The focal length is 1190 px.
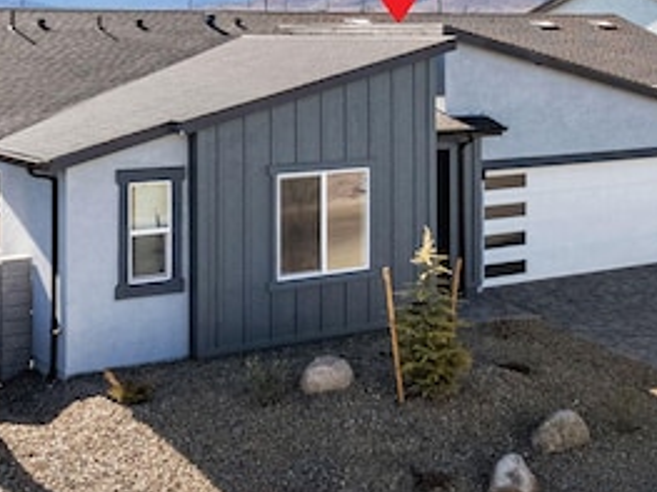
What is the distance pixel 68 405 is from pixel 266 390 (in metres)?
2.30

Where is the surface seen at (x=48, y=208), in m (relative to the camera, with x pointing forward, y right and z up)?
(14.83, -3.41, 0.46)

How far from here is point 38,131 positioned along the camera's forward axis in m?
16.5

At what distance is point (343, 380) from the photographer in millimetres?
13658

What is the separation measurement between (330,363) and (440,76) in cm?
702

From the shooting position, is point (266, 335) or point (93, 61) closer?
point (266, 335)

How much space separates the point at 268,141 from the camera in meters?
15.3

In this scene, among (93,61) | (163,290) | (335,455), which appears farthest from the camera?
(93,61)

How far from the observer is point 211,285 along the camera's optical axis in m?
15.2

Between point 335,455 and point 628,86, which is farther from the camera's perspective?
point 628,86

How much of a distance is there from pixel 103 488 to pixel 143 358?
143 inches

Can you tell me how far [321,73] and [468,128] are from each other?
11.3 ft

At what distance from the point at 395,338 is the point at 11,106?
298 inches

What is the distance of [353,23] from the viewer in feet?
78.9

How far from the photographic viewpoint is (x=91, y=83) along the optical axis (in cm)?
1935

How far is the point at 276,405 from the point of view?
13.3m

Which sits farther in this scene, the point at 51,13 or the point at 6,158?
the point at 51,13

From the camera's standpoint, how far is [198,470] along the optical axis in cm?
1186

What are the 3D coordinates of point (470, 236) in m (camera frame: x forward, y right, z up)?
(19.07, 2.30, 0.16)

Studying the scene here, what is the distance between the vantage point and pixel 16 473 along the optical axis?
12.0 meters

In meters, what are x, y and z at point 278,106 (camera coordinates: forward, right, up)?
(15.26, -0.63, 1.79)

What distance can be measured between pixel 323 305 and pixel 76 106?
16.8ft

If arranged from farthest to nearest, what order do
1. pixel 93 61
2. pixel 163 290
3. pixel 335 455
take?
pixel 93 61 → pixel 163 290 → pixel 335 455
